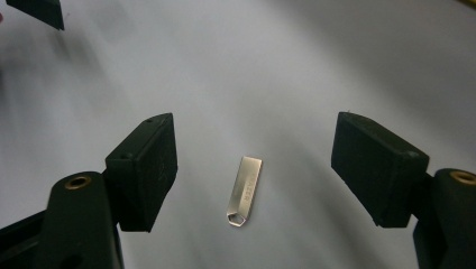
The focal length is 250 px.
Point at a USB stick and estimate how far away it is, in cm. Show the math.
Position in the image: (245, 189)
Opposite edges: (234, 226), (252, 158)
Size in the image = √((252 - 234)² + (226 - 158)²) = 70 px
Real size ≈ 3.8 cm
Depth = focal length × real size / size in the image = 250 × 3.8 / 70 = 13.6 cm
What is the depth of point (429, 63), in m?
0.137
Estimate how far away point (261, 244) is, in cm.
12.6
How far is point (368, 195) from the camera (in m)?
0.082
